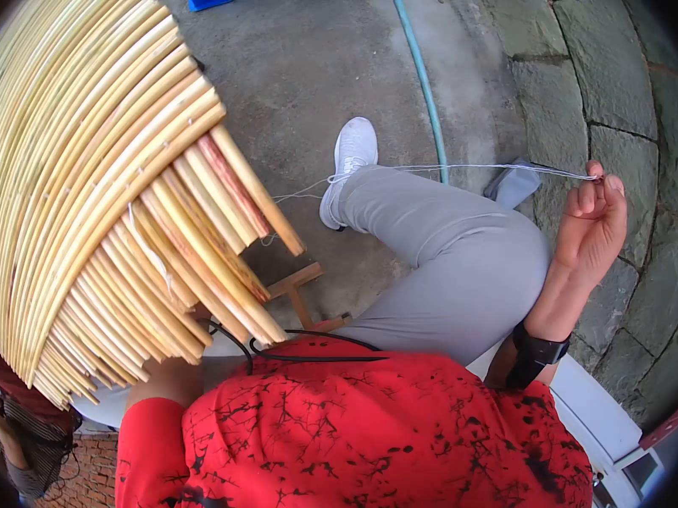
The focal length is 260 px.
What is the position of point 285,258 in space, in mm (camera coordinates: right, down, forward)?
(-129, 12, 629)

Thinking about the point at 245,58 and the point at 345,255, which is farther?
the point at 345,255

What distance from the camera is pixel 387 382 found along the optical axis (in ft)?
0.611

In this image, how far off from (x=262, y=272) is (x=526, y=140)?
869mm

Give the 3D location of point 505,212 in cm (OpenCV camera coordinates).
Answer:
(18.5, -4.5, 24.3)

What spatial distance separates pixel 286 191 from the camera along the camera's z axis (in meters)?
0.583

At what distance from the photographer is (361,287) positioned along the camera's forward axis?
0.736 m

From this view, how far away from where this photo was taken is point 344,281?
713mm

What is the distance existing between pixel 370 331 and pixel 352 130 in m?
0.414

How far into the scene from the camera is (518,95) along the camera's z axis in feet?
1.701

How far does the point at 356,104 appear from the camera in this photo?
1.733 feet

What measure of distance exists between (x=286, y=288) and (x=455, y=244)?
471 mm

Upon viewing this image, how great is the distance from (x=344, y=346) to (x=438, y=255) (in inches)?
6.56

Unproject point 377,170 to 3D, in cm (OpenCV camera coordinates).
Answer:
(6.6, -14.3, 42.6)

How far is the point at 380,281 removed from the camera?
0.739 m

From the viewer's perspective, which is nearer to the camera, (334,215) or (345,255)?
(334,215)

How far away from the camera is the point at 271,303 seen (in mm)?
673

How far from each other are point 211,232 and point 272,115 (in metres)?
0.477

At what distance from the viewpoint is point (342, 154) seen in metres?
0.530

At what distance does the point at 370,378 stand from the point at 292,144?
0.500m
